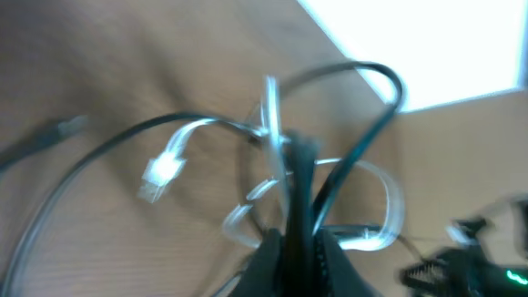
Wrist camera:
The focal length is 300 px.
To grasp the small white plug located at (165, 166), what opening width is needed? Answer in a sentence.
Answer:
I'd estimate 2.1 cm.
Can u tell how long the small white plug located at (165, 166) is
Tell me briefly.
Answer:
4.2 cm end to end.
